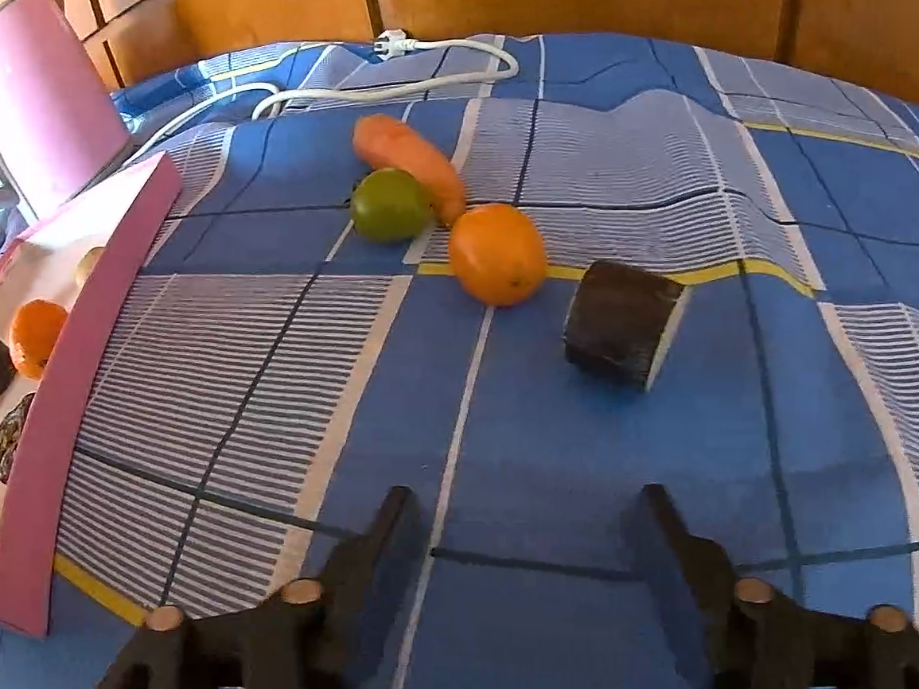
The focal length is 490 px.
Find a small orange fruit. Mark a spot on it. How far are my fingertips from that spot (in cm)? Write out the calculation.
Where the fingertips would meet: at (529, 500), depth ≈ 12.9 cm
Small orange fruit: at (498, 260), depth ≈ 15.9 cm
Ahead = object depth - fingertip depth = 15.9 - 12.9 = 3.0 cm
Right of the fingertips ≈ -1.0 cm
Down from the fingertips ≈ -7.1 cm
Distance = √(ahead² + right² + down²) = √(3.0² + (-1.0)² + (-7.1)²) = 7.8 cm
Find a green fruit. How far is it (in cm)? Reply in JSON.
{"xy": [387, 203], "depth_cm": 18.7}
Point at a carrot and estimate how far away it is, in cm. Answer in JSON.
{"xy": [383, 142], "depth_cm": 22.2}
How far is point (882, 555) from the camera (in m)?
0.098
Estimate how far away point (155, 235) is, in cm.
23.0
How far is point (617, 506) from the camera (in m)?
0.122
